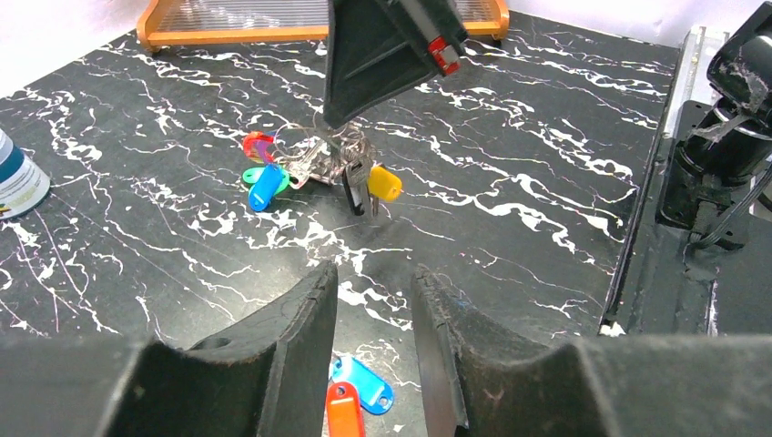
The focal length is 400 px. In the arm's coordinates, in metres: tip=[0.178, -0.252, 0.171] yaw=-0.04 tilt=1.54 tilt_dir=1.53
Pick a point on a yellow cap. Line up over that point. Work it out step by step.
Yellow cap: at (386, 182)
Going straight down, the gripper lands at: (374, 385)
Offset right in the picture ≈ 0.007 m
Offset up in the picture ≈ 0.138 m
Picture right, in the arm's axes = (cos(yaw), sin(yaw)) = (cos(-0.04), sin(-0.04)) = (0.999, -0.040)
Picture up, in the arm's axes = (-sin(yaw), cos(yaw)) = (0.040, 0.999)
Move = offset right × picture right + offset up × picture up = 0.007 × (0.999, -0.040) + 0.138 × (0.040, 0.999) = (0.013, 0.138) m
Goal = tip + move = (0.178, -0.252) + (0.013, 0.138) = (0.191, -0.114) m
Length of the move = √(0.013² + 0.138²) = 0.139 m
Lined up to begin with (within 0.02 m)? 0.139 ≥ 0.02, so no
